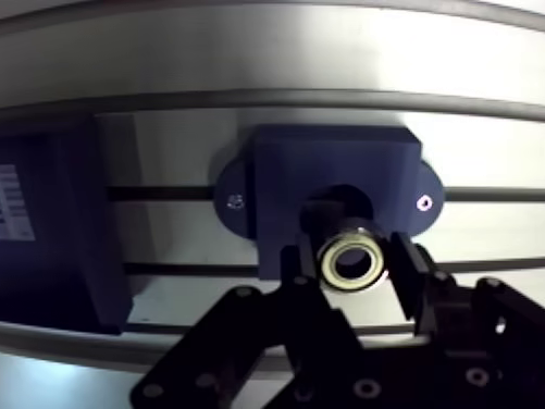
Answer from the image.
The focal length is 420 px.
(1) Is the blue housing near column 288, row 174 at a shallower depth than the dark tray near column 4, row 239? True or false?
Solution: True.
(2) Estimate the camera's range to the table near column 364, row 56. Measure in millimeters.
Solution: Roughly 183 mm.
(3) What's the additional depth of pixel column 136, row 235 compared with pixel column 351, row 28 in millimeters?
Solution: Roughly 53 mm.
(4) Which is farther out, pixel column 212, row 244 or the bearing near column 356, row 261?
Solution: Pixel column 212, row 244.
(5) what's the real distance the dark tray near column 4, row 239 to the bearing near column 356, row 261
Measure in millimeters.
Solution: Roughly 212 mm.
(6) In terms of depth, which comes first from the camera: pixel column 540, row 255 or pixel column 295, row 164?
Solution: Pixel column 295, row 164.
